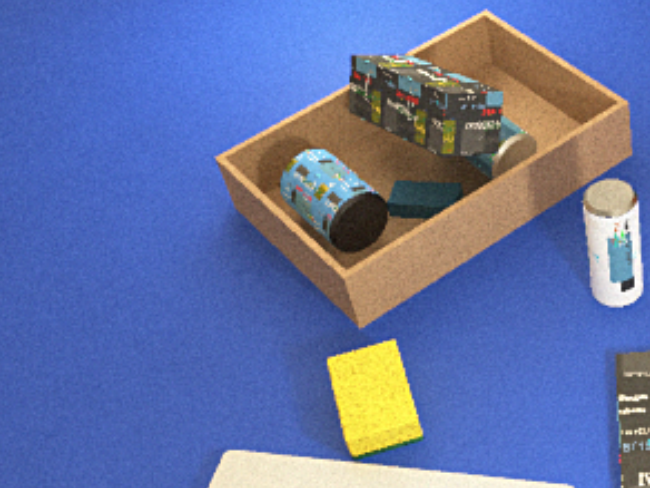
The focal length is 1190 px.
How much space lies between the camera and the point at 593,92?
1340 millimetres

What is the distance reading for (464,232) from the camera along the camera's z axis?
126.2 centimetres

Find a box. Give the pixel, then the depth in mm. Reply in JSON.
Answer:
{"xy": [426, 103], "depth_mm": 1264}

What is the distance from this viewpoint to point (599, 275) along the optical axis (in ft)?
3.817

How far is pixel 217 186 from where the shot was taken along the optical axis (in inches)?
57.83

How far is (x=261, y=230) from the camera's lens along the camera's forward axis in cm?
138.5

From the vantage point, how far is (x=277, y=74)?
1.605 meters

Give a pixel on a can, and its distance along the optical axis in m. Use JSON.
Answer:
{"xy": [335, 201], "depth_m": 1.289}

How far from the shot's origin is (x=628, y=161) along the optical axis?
1.342 m
